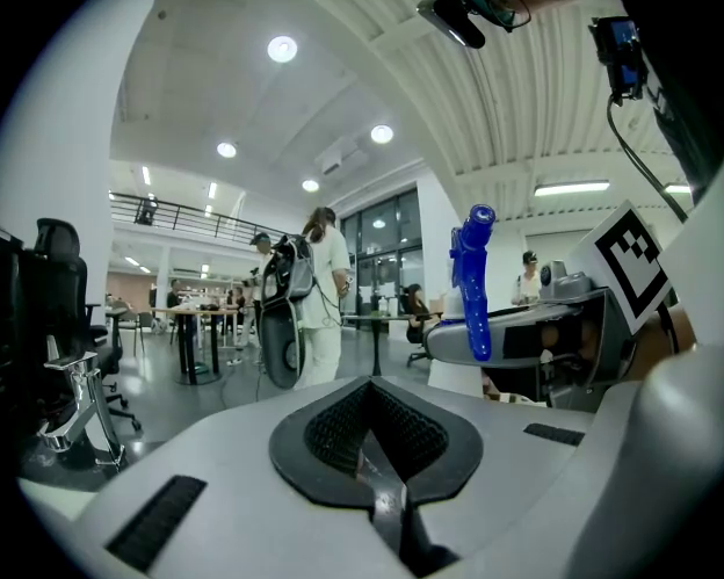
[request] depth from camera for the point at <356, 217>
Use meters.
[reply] 6.46 metres from the camera.
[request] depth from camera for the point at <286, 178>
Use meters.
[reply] 5.39 metres from the camera.
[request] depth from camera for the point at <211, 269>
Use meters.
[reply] 4.62 metres from the camera.
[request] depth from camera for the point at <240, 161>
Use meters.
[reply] 4.14 metres from the camera.
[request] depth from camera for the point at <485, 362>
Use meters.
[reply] 0.09 metres from the camera.
